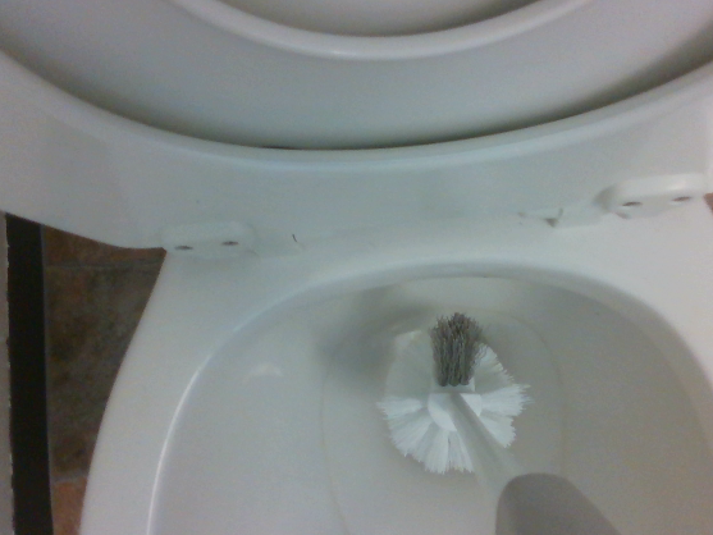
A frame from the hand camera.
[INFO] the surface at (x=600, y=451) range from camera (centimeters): 47.8
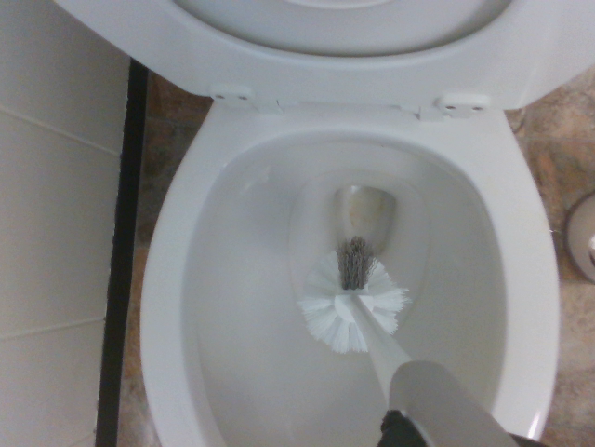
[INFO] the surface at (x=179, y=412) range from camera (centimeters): 49.3
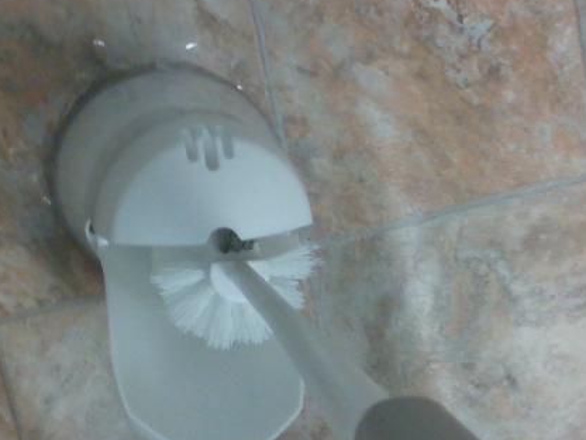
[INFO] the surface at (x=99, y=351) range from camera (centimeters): 52.9
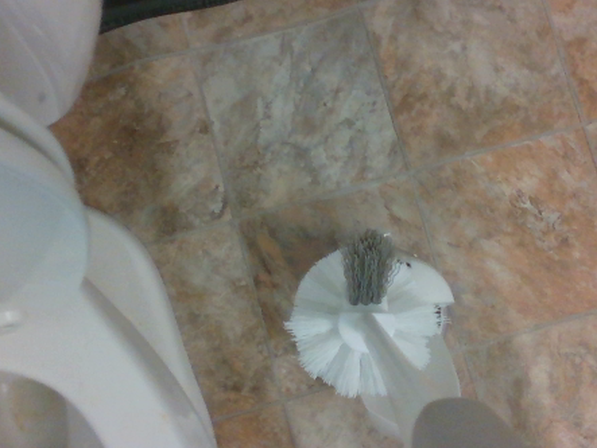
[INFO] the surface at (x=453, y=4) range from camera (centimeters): 91.9
